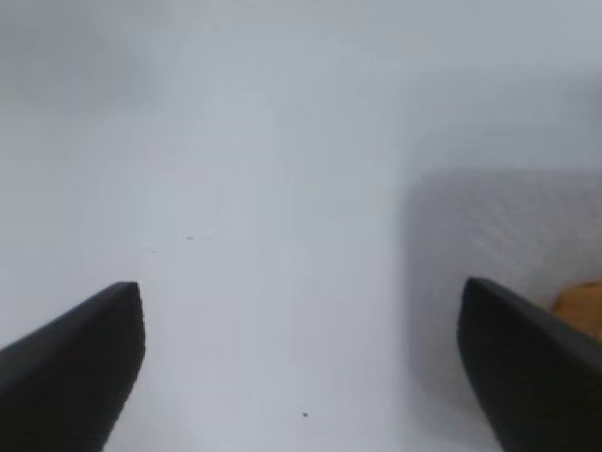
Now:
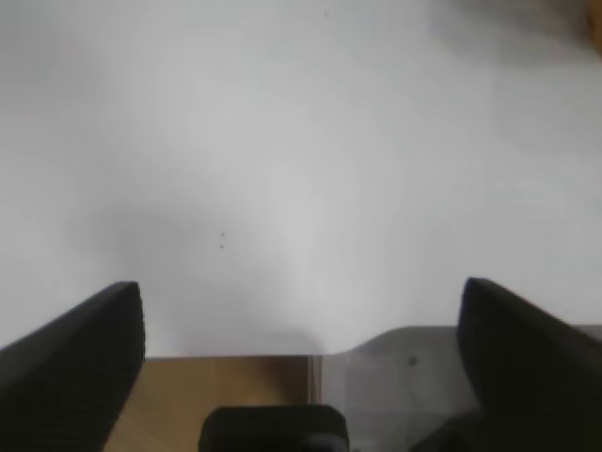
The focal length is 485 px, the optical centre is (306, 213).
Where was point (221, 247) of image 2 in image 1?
out of view
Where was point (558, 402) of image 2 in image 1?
on the gripper
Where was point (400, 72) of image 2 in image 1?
out of view
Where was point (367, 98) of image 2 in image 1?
out of view
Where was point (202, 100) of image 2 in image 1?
out of view
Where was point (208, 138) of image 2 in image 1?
out of view
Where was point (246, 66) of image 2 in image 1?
out of view
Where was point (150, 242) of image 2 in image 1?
out of view
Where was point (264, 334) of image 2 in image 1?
out of view
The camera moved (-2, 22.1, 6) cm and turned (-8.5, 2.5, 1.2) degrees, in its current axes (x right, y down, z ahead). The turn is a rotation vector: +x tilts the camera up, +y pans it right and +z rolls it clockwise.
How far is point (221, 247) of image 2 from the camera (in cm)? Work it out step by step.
Same point in image 1: out of view, so can't triangulate
Depth by eye ≈ 31.6 cm
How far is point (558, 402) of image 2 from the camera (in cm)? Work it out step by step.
Same point in image 1: it moves with the camera, so can't triangulate
Depth by eye ≈ 8.2 cm
